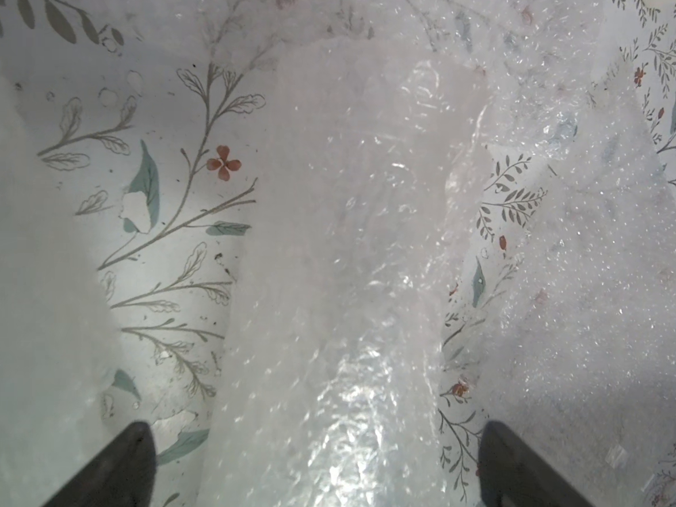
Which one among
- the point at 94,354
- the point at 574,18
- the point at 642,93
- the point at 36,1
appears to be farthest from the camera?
the point at 642,93

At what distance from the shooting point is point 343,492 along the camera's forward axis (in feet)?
0.43

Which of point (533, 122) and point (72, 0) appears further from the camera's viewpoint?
point (533, 122)

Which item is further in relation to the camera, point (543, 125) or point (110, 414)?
point (543, 125)

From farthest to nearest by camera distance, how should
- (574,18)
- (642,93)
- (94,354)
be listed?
(642,93)
(574,18)
(94,354)

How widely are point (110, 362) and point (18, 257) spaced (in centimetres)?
5.2

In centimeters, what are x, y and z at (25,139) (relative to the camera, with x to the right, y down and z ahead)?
(-11.2, -3.8, 13.1)

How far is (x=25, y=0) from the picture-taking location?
0.12 metres

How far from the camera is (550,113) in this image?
252 mm

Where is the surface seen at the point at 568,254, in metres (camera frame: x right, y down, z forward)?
(0.168, 0.000, 0.290)

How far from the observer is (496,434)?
9.2cm

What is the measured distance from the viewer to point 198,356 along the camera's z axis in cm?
17.7

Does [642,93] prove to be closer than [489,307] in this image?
No

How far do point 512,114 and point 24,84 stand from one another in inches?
9.66

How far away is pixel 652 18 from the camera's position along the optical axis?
28.8 cm

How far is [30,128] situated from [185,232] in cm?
6.4

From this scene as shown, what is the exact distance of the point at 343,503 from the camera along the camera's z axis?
13.2 centimetres

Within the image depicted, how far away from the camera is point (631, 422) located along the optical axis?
1.275 ft

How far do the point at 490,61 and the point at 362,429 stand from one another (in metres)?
0.20

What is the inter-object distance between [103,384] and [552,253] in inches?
11.06

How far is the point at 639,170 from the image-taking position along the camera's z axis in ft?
1.05

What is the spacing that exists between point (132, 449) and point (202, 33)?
0.14m

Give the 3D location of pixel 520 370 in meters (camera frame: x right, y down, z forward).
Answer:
(0.130, 0.078, 0.289)
